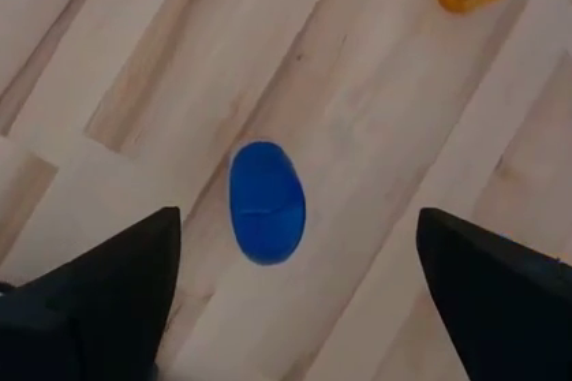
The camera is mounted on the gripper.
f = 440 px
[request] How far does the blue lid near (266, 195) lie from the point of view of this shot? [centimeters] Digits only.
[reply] 23.2
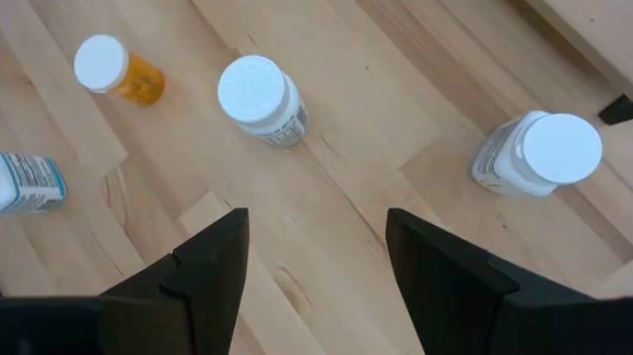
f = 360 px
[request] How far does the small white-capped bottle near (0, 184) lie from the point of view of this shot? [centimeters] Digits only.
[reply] 29.0
